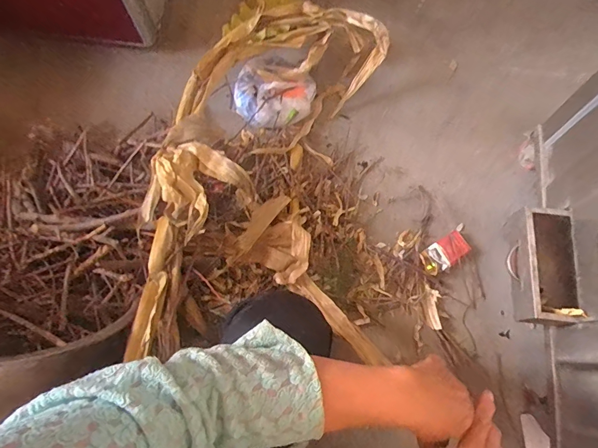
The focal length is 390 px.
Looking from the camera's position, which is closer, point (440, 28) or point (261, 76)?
point (261, 76)

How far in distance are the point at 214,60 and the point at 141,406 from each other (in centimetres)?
74.3

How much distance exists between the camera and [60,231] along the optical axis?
730mm

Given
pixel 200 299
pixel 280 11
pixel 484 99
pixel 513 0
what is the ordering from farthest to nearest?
1. pixel 513 0
2. pixel 484 99
3. pixel 280 11
4. pixel 200 299

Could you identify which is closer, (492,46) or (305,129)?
(305,129)

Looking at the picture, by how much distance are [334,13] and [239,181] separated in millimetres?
498

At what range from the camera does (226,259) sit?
0.78 meters

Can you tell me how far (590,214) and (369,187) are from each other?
0.43 meters

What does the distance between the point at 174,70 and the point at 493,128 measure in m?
0.83

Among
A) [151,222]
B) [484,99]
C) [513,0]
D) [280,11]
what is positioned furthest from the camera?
[513,0]

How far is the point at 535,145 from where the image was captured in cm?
87.1

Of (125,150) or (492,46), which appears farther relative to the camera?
(492,46)

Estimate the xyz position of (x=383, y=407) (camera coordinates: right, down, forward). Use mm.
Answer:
(77, 168, 353)

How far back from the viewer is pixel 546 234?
2.486 feet

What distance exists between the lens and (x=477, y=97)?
1.01 meters

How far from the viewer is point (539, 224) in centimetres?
75.2

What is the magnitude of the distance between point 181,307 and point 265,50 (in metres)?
0.64

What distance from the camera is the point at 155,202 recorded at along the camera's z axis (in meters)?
0.71

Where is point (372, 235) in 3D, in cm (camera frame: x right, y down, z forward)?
(16.9, 2.7, 88.5)

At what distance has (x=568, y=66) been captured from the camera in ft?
3.26

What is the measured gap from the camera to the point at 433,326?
2.680ft

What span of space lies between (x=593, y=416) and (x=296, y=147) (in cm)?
74.8

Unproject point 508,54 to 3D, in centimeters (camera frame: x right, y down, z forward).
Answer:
(56.4, -45.8, 104.1)
